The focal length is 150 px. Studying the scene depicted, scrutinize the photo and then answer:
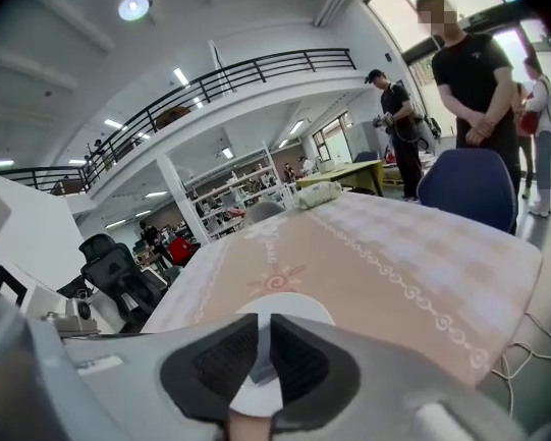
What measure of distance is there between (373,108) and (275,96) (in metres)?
2.464

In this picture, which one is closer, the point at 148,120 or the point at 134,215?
the point at 148,120

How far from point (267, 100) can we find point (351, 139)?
284.2 cm

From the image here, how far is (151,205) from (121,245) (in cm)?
394.2

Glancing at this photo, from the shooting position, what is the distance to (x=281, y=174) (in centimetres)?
490.7

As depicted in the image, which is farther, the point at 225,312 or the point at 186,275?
the point at 186,275

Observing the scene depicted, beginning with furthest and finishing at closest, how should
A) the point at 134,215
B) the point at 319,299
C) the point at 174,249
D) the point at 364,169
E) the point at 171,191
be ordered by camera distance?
1. the point at 134,215
2. the point at 171,191
3. the point at 174,249
4. the point at 364,169
5. the point at 319,299

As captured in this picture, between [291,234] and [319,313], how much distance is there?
0.264m

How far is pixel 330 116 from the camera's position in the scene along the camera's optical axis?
435.8cm

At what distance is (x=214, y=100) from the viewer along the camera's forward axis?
106.03 inches

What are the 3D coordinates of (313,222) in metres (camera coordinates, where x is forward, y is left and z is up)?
(0.436, -0.108, -0.005)

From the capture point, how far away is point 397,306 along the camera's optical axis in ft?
0.418

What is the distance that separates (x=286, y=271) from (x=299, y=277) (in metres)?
0.035

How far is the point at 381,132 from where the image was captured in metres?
3.208

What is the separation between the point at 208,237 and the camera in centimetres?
304.7

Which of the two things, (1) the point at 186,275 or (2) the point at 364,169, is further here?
(2) the point at 364,169

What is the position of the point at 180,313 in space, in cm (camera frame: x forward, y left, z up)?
(24.3, 18.9, -18.4)

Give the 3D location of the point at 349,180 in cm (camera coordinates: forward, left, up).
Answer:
(195.9, -99.4, 54.0)

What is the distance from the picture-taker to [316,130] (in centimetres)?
477.0

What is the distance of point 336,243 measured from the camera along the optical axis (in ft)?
0.951

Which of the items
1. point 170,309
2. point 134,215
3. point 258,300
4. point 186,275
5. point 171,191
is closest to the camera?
point 258,300

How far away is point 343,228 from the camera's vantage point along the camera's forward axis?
0.333 m

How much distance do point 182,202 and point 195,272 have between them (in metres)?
2.871
